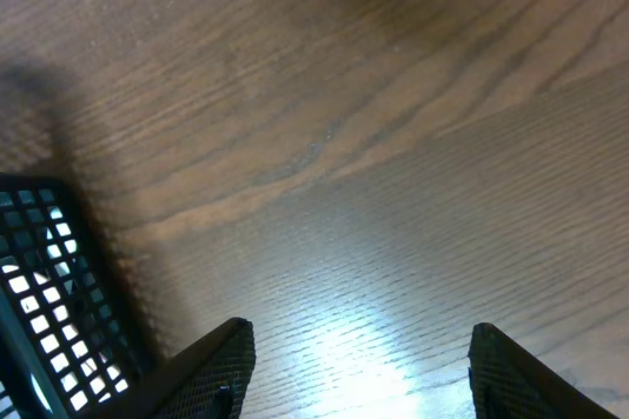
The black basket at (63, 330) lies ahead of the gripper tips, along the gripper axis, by 10 cm.
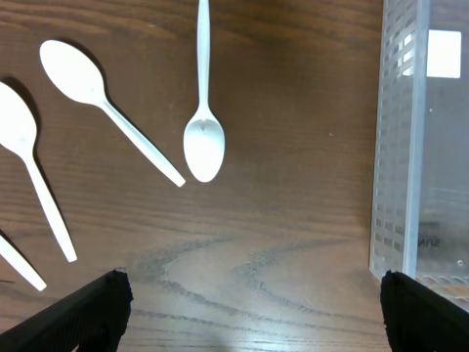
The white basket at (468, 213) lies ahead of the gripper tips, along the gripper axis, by 19 cm.
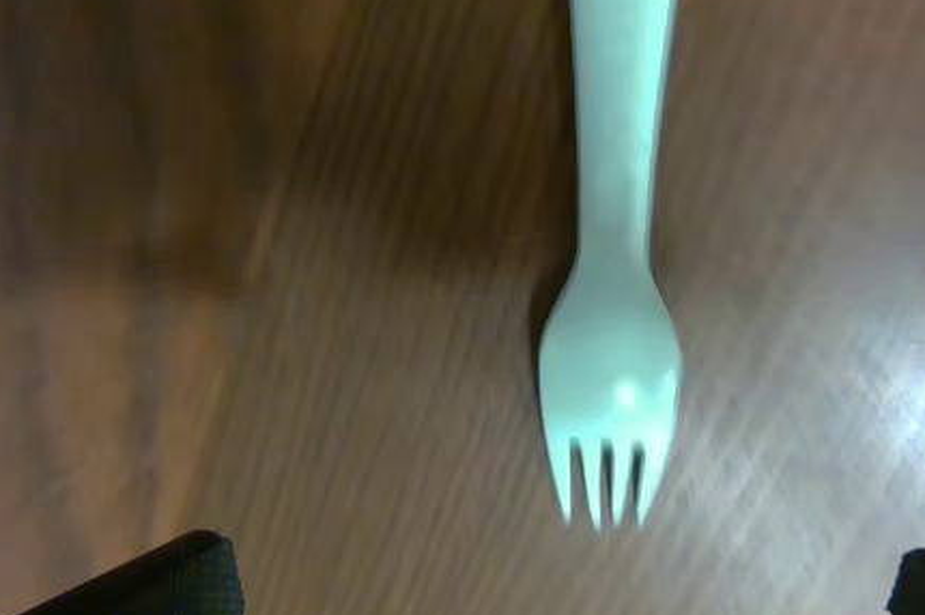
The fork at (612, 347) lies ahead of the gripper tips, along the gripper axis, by 4 cm.
